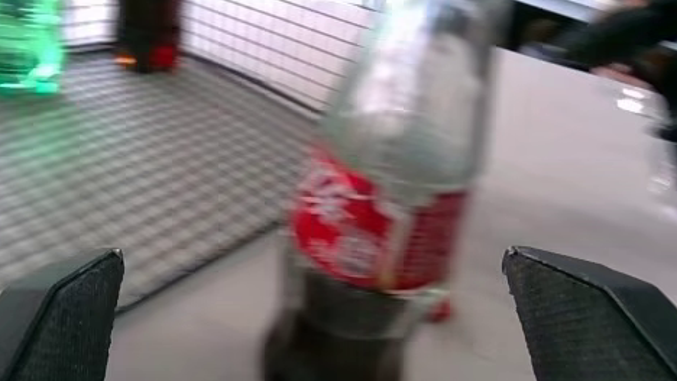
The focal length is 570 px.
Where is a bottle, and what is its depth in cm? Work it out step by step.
Pixel: (378, 207)
Edge pixels: (319, 138), (475, 175)
Apparent size = √((475 - 319)² + (175 - 138)²) = 160 px
Actual size ≈ 4.6 cm
Depth = focal length · actual size / apparent size = 570 · 4.6 / 160 = 16.4 cm
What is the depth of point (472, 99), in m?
0.16
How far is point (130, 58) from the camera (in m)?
0.45
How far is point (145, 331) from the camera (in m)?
0.22
